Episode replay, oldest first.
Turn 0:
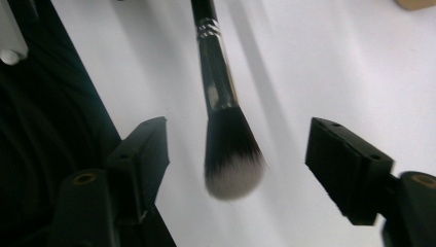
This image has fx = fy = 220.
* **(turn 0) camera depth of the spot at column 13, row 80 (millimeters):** 241
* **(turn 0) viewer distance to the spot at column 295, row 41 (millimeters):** 196
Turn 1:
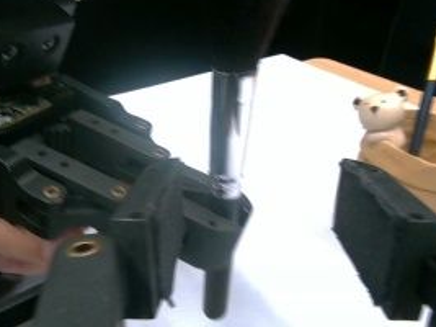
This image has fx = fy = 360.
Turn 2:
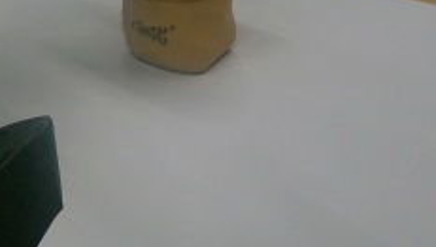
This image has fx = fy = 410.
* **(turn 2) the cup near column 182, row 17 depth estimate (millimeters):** 269
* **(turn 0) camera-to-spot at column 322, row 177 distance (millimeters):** 89
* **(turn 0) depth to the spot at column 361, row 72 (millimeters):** 199
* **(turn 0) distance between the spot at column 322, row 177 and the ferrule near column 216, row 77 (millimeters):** 60
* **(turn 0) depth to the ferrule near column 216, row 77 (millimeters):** 98
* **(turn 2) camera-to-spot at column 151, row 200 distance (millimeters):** 211
